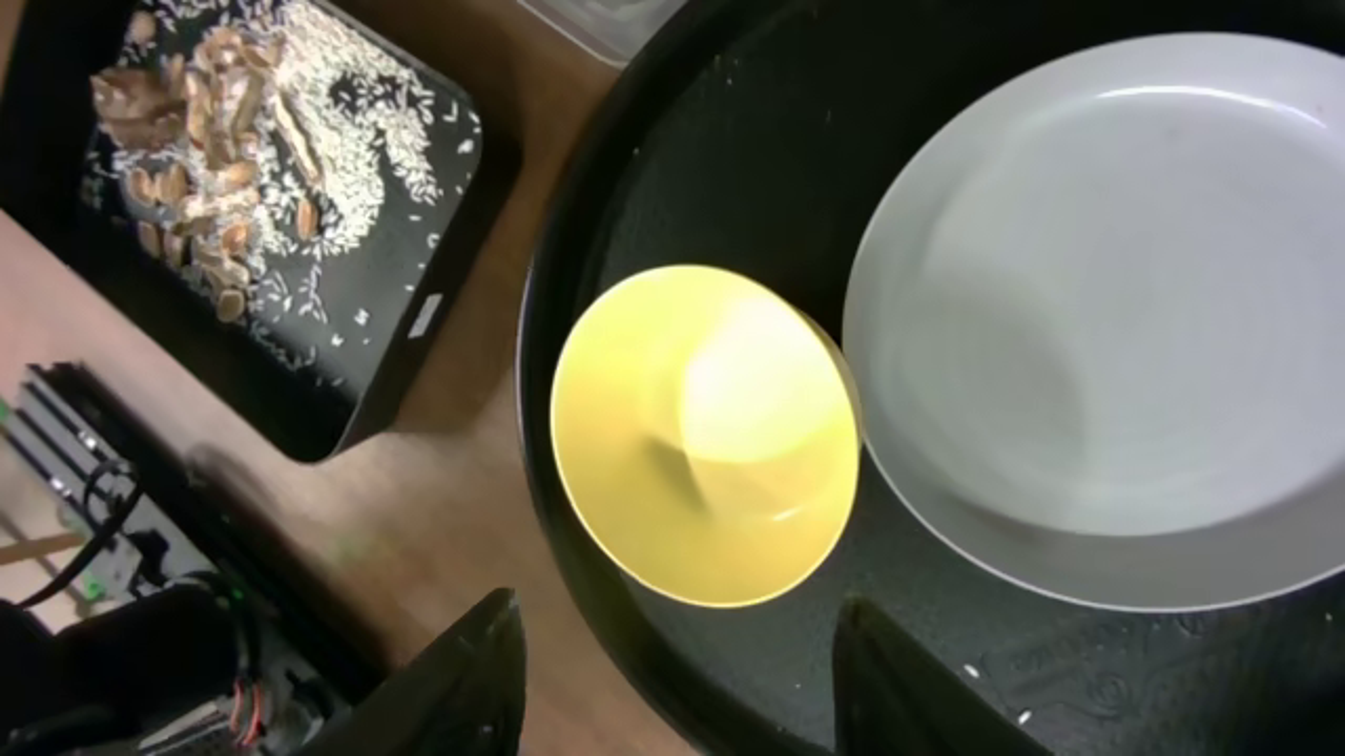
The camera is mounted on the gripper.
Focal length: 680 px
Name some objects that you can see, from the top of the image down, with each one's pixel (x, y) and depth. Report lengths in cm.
1. round black tray: [761, 139]; 27.2 cm
2. brown almond: [238, 175]; 35.0 cm
3. brown almond: [173, 183]; 36.6 cm
4. brown almond: [139, 185]; 37.6 cm
5. brown almond: [307, 219]; 34.0 cm
6. brown almond: [148, 234]; 37.7 cm
7. brown almond: [234, 240]; 35.9 cm
8. brown almond: [175, 246]; 37.2 cm
9. white plate: [1106, 299]; 23.8 cm
10. brown almond: [230, 303]; 36.5 cm
11. black rectangular tray: [326, 364]; 35.2 cm
12. yellow cup: [707, 439]; 28.8 cm

